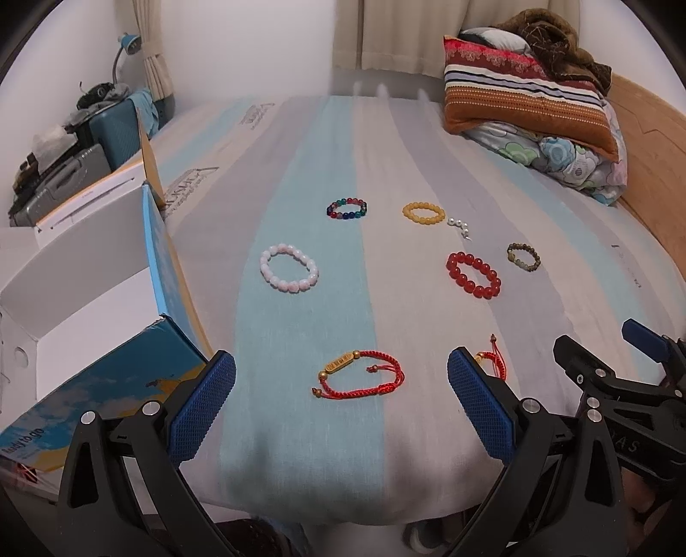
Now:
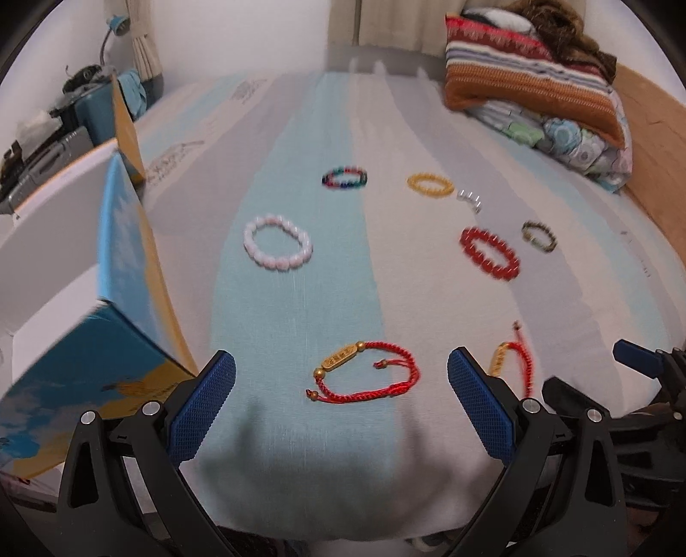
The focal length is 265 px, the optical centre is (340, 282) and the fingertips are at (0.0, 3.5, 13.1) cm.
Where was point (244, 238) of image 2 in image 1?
[260, 264]
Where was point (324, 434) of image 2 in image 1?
[327, 426]
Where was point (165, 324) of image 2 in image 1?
[199, 336]
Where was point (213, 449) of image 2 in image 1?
[232, 443]
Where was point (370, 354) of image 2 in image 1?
[364, 361]
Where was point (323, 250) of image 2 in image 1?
[328, 275]
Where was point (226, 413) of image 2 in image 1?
[245, 411]
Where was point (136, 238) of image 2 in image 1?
[170, 264]
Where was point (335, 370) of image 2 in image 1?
[336, 373]
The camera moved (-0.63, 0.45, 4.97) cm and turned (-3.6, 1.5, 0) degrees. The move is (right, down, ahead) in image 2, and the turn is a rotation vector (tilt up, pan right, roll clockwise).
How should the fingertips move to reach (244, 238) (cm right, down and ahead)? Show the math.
In image 1: (260, 264)
Lens distortion: small
Corrected for the turn = (260, 264) rotated by (3.6, -1.5, 0) degrees = (252, 247)
Parallax in y = 247 - 238 = 9 px, too small to triangulate
Depth ≈ 25.4 cm
Right of the camera ≈ -9.8 cm
Down from the camera ≈ -4.5 cm
From the fingertips = (right, down, depth) - fingertips = (-9.8, -4.5, 25.4) - (0.0, 3.5, 13.1) = (-9.8, -8.0, 12.3) cm
Would the fingertips close on that exact spot? no
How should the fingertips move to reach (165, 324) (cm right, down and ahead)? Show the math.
In image 1: (199, 336)
Lens distortion: too large to triangulate
Depth ≈ 16.0 cm
Right of the camera ≈ -12.7 cm
Down from the camera ≈ 3.1 cm
From the fingertips = (right, down, depth) - fingertips = (-12.7, 3.1, 16.0) - (0.0, 3.5, 13.1) = (-12.7, -0.4, 2.9) cm
Would the fingertips close on that exact spot? no
